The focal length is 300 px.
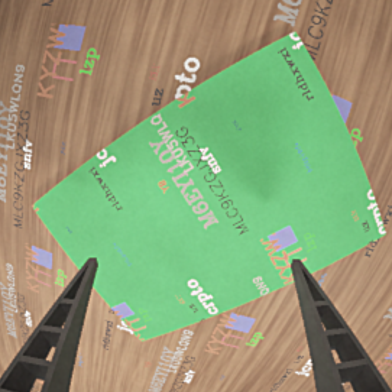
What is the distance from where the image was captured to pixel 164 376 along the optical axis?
0.253 metres

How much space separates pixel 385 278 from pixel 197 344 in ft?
0.534

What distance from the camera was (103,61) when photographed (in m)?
0.167

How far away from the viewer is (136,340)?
239 mm

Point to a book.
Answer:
[217, 196]

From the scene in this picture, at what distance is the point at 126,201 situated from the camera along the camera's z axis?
184 mm

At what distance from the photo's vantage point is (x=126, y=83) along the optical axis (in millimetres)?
170

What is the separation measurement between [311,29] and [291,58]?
0.027 metres

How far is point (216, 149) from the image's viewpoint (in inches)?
6.59

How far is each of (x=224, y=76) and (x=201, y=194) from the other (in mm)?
69

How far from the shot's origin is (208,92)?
0.516 feet

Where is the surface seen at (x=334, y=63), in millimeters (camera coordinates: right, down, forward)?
(81, -79, 153)

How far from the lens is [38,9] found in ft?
0.515

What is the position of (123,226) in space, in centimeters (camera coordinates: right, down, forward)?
(-4.7, 1.9, 19.0)
